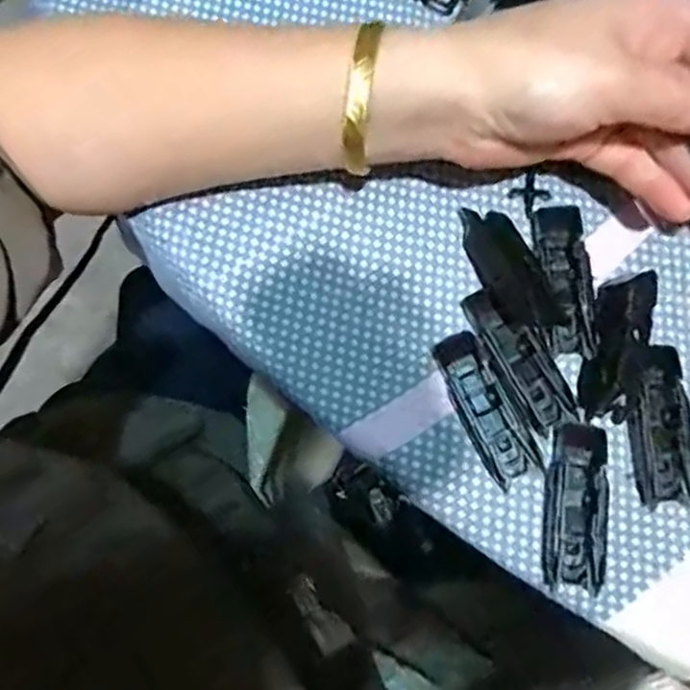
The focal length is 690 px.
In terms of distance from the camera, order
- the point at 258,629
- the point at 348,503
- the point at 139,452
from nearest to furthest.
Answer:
1. the point at 258,629
2. the point at 139,452
3. the point at 348,503

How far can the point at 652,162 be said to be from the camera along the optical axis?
0.269 meters

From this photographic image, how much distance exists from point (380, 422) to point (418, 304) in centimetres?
5.6

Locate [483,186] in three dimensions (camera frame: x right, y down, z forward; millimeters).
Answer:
(64, -73, 317)

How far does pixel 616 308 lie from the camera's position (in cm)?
28.9

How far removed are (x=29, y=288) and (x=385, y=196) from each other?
0.162 meters

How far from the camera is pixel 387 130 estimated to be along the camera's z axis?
25.0cm

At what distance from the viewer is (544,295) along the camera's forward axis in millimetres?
303

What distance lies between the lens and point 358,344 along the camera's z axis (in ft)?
1.005

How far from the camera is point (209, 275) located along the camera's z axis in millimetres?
312

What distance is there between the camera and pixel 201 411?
0.523 m

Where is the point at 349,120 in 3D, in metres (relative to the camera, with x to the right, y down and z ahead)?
(0.002, -0.079, 0.242)

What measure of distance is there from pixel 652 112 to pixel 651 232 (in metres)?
0.093

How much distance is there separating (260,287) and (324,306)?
3.0 cm

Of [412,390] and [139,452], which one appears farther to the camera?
[139,452]

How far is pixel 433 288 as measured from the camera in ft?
1.019

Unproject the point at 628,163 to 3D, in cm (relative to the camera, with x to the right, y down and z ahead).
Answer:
(11.2, -7.2, 27.2)

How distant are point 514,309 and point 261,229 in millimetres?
119

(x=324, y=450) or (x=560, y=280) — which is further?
(x=324, y=450)

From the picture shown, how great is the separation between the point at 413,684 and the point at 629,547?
0.276 meters

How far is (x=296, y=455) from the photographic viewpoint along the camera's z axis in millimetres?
788

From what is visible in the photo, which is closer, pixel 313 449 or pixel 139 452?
pixel 139 452

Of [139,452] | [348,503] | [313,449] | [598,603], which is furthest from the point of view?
[348,503]
